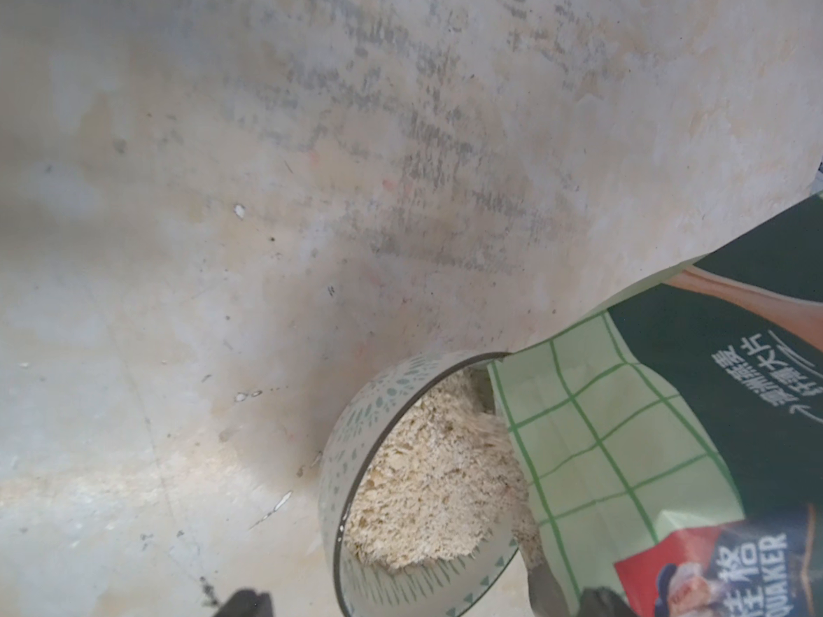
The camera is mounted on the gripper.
- how far is the breakfast bowl seen at (371, 414) off the gripper centerline, left or right? [centimetres]
= left 1.3
- how far is the oats seen at (427, 487) off the gripper centerline, left or right? [centimetres]
= right 0.8
- What is the depth gap between the gripper fingertips and the oats seen at (427, 487), along the approach direction only? [centimetres] Number only.
= 8.5
- Along the approach direction, how far is the breakfast bowl seen at (371, 414) past the fingertips? [centimetres] Number only.
= 7.2
